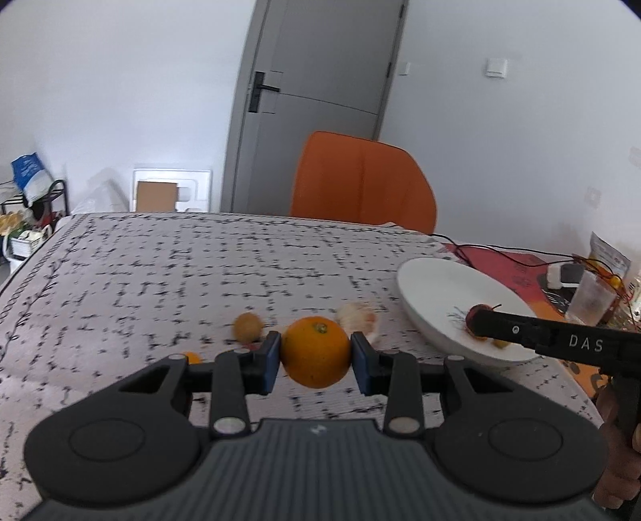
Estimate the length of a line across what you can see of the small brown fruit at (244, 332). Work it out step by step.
True size ≈ 2.9 cm
Edge pixels: (238, 343), (257, 315)
Size in the image = √((257 − 238)² + (343 − 315)²) = 34 px
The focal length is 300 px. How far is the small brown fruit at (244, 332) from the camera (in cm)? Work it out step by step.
Depth = focal length × true size ÷ size in the image = 300 × 2.9 ÷ 34 = 25.6 cm
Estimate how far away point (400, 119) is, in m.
1.475
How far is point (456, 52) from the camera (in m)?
1.002
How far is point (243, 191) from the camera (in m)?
1.633
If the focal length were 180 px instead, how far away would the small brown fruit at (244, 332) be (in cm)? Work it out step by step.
Depth = focal length × true size ÷ size in the image = 180 × 2.9 ÷ 34 = 15.4 cm
